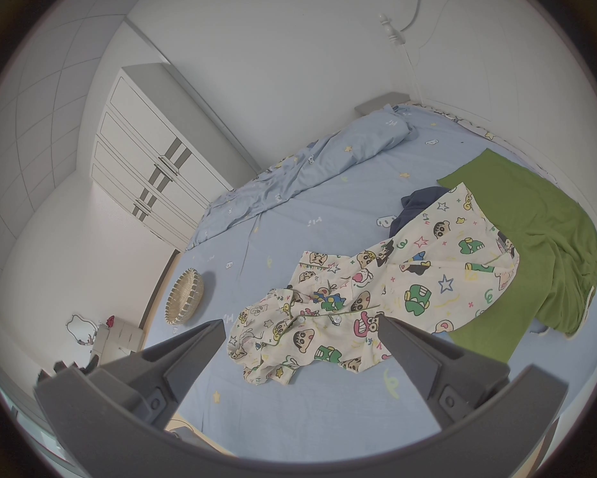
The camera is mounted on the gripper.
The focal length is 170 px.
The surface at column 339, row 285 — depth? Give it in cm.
Approximately 35.1 cm.
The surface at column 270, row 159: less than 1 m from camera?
No.
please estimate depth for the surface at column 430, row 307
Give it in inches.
Approximately 8.0 in.
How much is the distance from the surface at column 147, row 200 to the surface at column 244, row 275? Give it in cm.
Approximately 183.8 cm.
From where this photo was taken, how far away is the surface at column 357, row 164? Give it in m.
Approximately 0.621 m.
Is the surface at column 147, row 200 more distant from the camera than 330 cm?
No.
